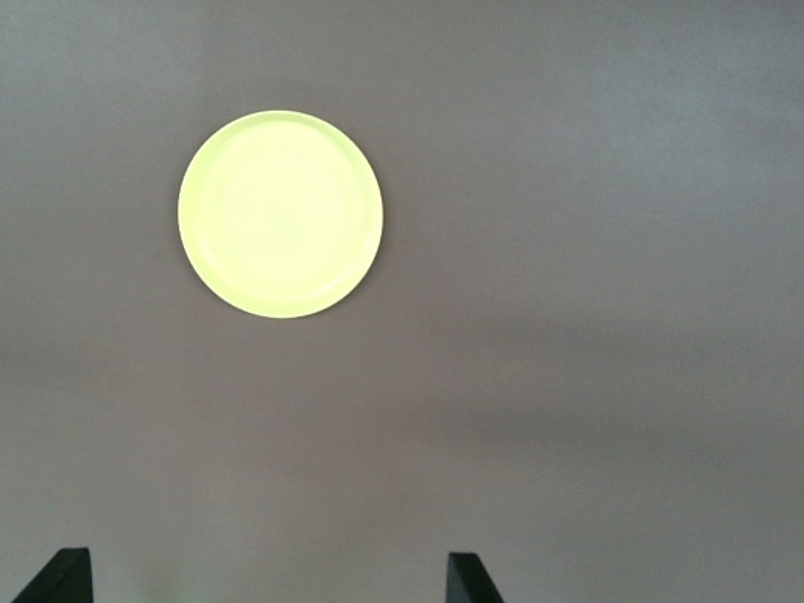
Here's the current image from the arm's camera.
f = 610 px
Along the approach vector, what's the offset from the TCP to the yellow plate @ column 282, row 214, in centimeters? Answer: Roughly 41.6 cm
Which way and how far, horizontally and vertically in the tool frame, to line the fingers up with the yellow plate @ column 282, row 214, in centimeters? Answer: 1.6 cm to the left, then 13.7 cm up
